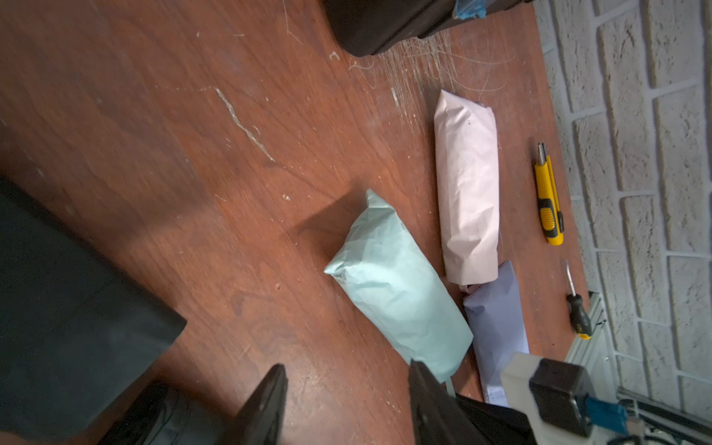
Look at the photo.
<question>Please find the distance between the black sleeve @ [76, 308] and the gripper's fingertips. Round it.</question>
<answer>About 12cm</answer>
